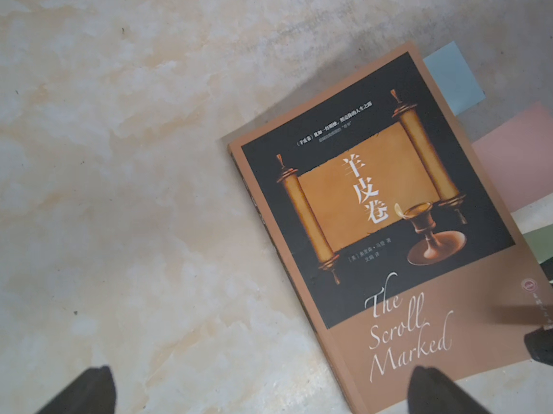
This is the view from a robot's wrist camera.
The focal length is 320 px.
The book — depth? -> 0.211 m
Determine the physical width of the book. -> 0.141 m
Find the distance between the pink sticky note seen at [534, 172] and the camera. -> 0.211 m
What is the distance between the book seen at [421, 284] and the pink sticky note seen at [534, 172], measured point to point? -> 0.101 m
